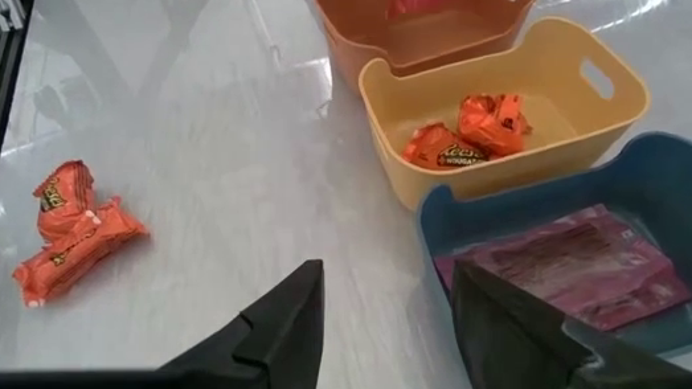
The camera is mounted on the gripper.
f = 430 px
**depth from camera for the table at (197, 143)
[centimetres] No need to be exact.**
about 33 cm

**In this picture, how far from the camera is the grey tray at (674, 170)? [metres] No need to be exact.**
about 0.22 m

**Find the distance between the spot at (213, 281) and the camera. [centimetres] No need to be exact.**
about 26 cm

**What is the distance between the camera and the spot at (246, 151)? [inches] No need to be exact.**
about 13 in

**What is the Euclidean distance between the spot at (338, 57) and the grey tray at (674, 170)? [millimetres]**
about 223 mm

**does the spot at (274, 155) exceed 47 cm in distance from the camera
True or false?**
false

